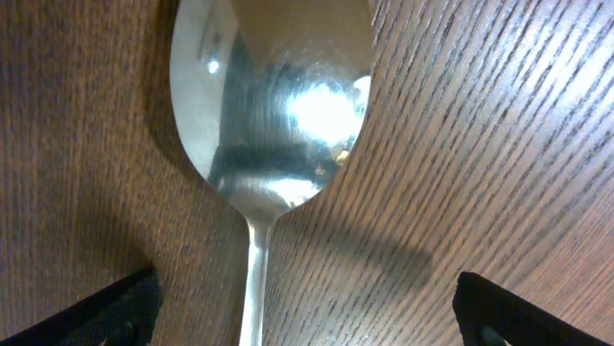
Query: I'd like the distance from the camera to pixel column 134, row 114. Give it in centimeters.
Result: 7.5 centimeters or so.
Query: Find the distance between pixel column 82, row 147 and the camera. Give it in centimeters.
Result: Roughly 7.7 centimeters from the viewpoint.
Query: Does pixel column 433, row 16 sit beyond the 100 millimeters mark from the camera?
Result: No
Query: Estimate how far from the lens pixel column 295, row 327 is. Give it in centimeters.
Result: 10.8 centimeters.
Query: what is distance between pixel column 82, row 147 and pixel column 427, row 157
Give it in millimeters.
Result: Around 90 millimeters.
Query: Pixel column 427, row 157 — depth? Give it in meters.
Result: Approximately 0.086 meters.
